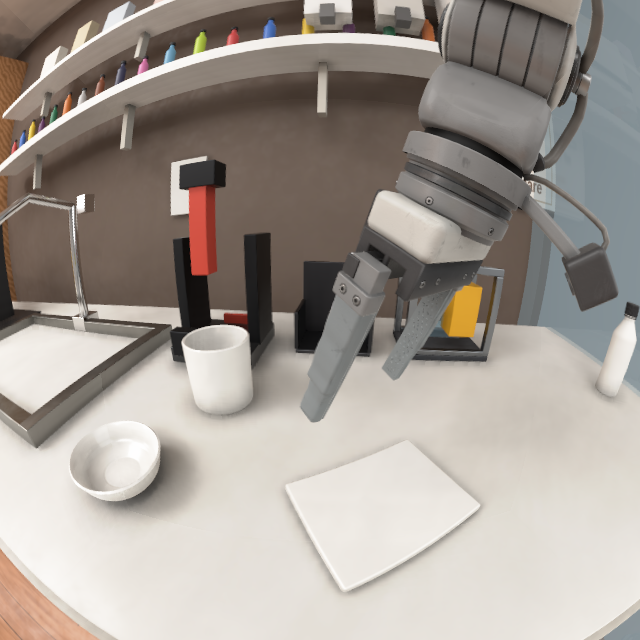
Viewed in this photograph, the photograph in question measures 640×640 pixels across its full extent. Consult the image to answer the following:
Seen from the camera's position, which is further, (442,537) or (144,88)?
(144,88)

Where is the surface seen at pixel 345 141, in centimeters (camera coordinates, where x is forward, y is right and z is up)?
(75.5, 8.0, 55.7)

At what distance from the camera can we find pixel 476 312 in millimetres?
475

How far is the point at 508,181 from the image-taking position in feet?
0.291

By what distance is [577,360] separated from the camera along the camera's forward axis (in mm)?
469

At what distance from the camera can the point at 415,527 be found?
0.602 ft

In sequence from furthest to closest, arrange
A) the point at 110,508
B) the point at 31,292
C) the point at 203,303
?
the point at 31,292 → the point at 203,303 → the point at 110,508

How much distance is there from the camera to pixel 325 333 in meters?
0.148

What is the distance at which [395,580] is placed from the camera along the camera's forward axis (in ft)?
0.474

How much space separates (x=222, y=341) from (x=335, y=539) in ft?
0.991

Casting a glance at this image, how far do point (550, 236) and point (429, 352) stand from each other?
42.5 cm

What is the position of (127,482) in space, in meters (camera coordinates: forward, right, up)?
(0.206, -0.196, -0.165)

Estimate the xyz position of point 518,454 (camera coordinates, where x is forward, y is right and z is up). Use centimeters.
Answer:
(25.6, 24.2, -16.4)

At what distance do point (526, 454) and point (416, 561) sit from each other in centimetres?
20.2

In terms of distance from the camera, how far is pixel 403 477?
0.788 ft

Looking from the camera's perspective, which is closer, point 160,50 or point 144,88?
point 144,88

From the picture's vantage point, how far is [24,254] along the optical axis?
1.011 metres

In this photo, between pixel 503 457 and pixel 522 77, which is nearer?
pixel 522 77

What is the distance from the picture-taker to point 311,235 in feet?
2.846

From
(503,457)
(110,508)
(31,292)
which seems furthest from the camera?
(31,292)

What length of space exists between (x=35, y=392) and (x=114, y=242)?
2.802 ft

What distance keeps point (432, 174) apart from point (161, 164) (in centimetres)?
108.6

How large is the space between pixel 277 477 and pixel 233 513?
0.061m
